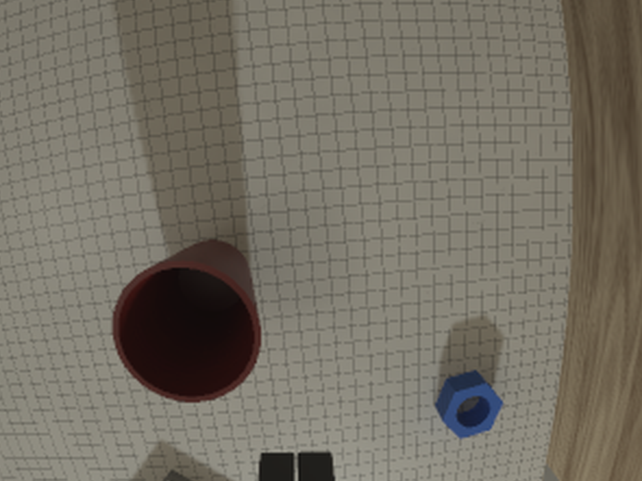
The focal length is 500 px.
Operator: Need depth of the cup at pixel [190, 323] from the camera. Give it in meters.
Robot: It's 0.278 m away.
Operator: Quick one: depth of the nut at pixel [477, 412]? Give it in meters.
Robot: I'd say 0.324 m.
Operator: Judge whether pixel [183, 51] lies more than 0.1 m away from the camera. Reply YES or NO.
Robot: YES
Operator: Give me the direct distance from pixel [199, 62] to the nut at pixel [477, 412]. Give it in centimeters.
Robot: Estimated: 29.0 cm.
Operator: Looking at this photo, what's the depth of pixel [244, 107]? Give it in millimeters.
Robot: Around 281 mm.
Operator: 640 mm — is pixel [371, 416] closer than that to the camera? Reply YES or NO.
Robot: YES
